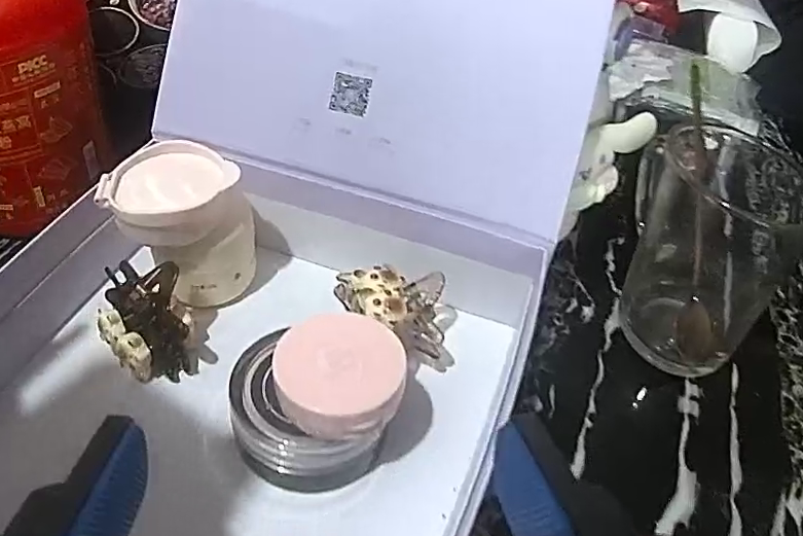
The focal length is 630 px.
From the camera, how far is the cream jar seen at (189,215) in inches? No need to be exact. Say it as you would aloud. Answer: Eleven inches
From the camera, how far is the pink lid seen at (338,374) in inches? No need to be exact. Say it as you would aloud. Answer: Nine inches
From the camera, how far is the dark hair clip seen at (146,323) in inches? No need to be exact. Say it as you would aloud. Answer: Eleven inches
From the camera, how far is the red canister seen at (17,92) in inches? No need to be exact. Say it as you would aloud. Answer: Twelve inches
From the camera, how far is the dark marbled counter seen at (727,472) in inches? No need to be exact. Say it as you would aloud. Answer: Ten inches
